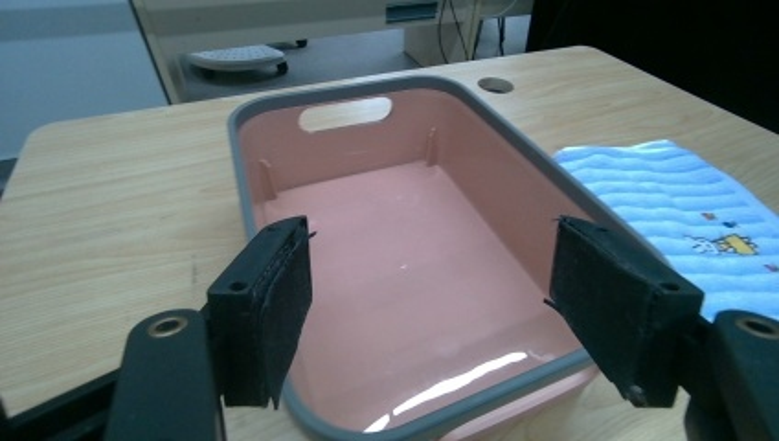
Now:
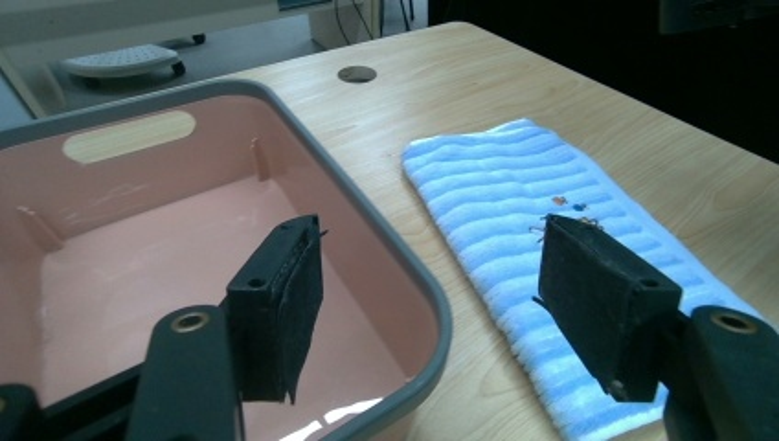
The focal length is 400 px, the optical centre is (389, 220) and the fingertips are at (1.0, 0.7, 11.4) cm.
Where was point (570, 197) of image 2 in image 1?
[719, 214]
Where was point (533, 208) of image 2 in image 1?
[685, 219]
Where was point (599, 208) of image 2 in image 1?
[751, 228]
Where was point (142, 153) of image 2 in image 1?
[348, 129]
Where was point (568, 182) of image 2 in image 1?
[716, 201]
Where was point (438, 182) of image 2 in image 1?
[592, 185]
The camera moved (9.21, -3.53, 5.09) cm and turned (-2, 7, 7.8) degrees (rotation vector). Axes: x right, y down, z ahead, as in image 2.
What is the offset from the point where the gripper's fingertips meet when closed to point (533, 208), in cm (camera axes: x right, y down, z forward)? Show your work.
In image 1: (685, 219)
Lens distortion: small
With the camera's turn undone = (685, 219) rotated by (2, -7, -7.8) degrees = (613, 172)
Shift in x = 613 - 533 = 80 px
Pixels from centre = 613 - 389 = 224 px
Depth = (focal length * move right - pixels from centre * move ahead) / shift = (400 * 9.21 - 224 * 5.09) / 80 = (3684 - 1140.16) / 80 = 2543.84 / 80 = 31.8 cm
Right of the camera = (x - centre x) * depth / focal length = (533 - 389) * 31.8 / 400 = 11.4 cm
Down from the camera = (y - centre y) * depth / focal length = (208 - 220) * 31.8 / 400 = -1.0 cm
Offset = (right, down, depth) - fingertips = (11.4, -1.0, 31.8) - (1.0, 0.7, 11.4) = (10.4, -1.7, 20.4) cm
Would the fingertips close on that exact spot? no
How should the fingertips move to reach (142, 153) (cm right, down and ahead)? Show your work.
In image 1: (348, 129)
Lens distortion: small
With the camera's turn undone = (348, 129) rotated by (2, -7, -7.8) degrees = (284, 122)
Shift in x = 284 - 142 = 142 px
Pixels from centre = 284 - 389 = -105 px
Depth = (focal length * move right - pixels from centre * move ahead) / shift = (400 * 9.21 - (-105) * 5.09) / 142 = (3684 - (-534.45)) / 142 = 4218.45 / 142 = 29.7 cm
Right of the camera ~ -18.6 cm
Down from the camera ~ -5.0 cm
Offset = (right, down, depth) - fingertips = (-18.6, -5.0, 29.7) - (1.0, 0.7, 11.4) = (-19.6, -5.7, 18.3) cm
Would the fingertips close on that exact spot? no
